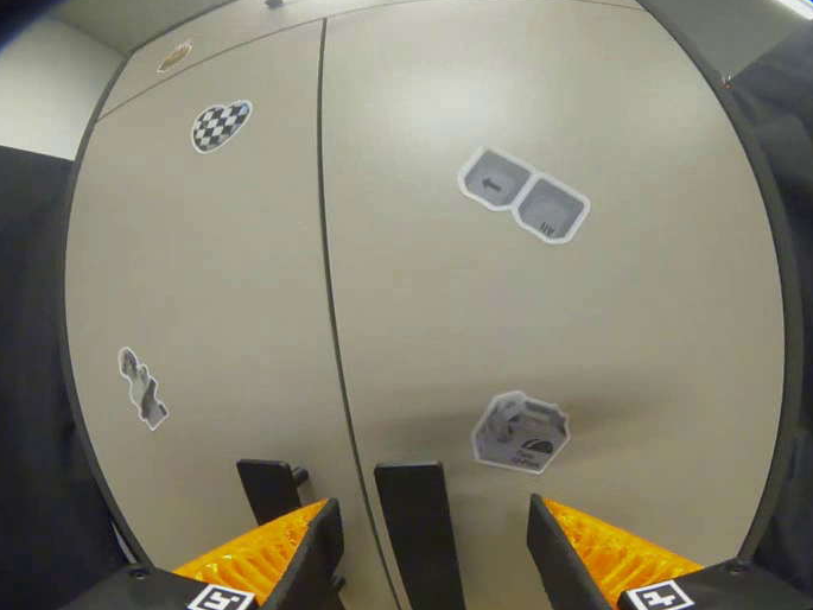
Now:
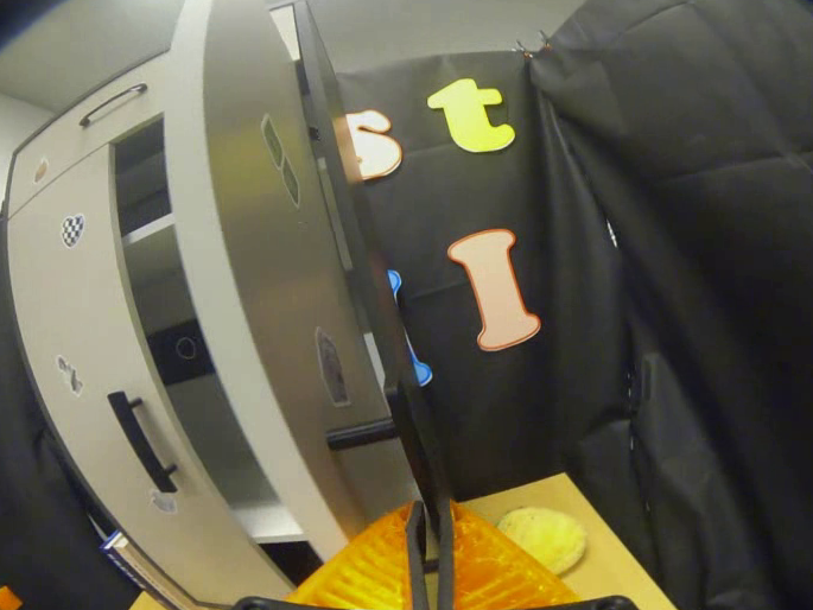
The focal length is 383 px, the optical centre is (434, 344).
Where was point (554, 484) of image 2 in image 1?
hidden
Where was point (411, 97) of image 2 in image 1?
hidden
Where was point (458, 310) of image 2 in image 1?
hidden
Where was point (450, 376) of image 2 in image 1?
hidden
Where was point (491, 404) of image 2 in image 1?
hidden
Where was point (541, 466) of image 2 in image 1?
hidden
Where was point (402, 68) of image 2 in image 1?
hidden
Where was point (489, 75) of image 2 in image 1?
hidden
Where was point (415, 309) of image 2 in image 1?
hidden
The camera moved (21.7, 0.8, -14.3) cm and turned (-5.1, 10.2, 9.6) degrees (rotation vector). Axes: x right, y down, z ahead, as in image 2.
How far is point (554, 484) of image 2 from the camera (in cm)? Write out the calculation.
In image 1: hidden, so can't triangulate
Depth by eye ≈ 85.6 cm
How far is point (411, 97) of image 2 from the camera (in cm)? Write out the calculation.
In image 1: hidden, so can't triangulate
Depth by eye ≈ 78.5 cm
